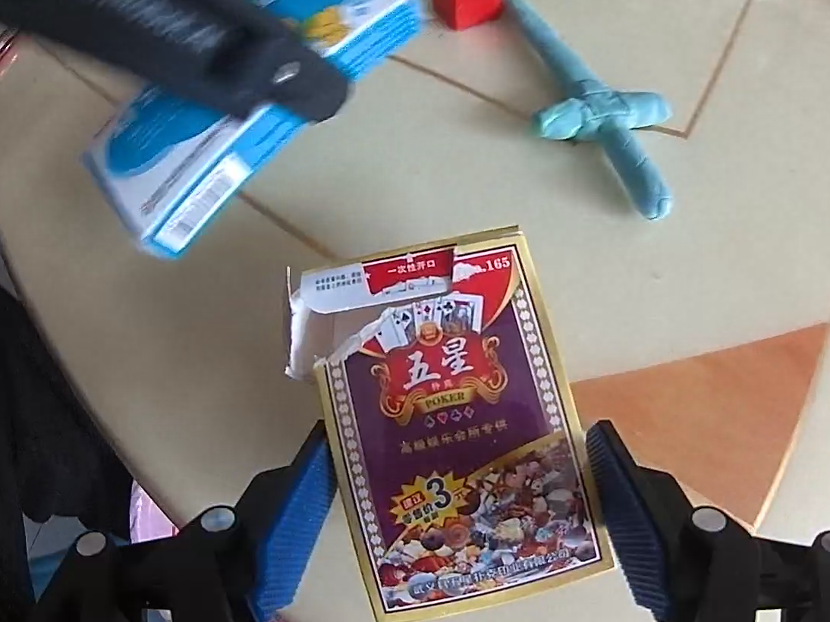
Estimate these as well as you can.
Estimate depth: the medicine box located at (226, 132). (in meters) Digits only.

0.11

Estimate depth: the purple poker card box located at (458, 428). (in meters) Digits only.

0.10

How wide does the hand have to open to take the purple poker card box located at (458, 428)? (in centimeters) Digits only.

6

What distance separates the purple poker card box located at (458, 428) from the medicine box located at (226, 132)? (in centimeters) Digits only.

10

